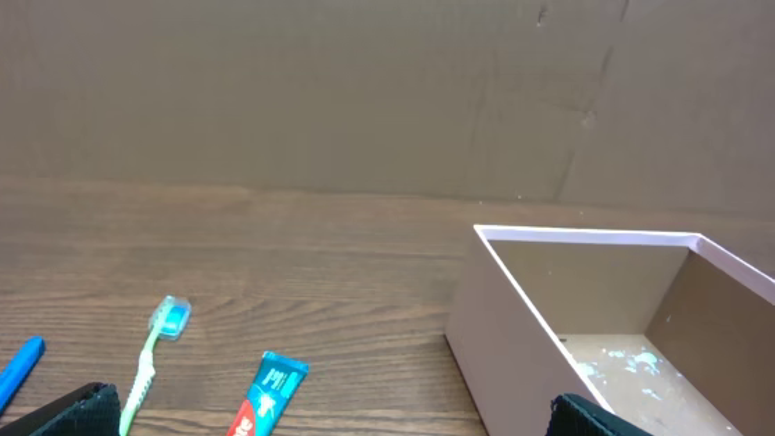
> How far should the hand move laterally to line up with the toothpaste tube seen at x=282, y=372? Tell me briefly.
Around 0.034 m left.
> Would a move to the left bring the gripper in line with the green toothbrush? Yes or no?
yes
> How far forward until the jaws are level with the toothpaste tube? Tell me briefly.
0.174 m from the fingertips.
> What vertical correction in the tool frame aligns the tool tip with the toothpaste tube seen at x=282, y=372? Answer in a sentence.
Shift 0.142 m down.
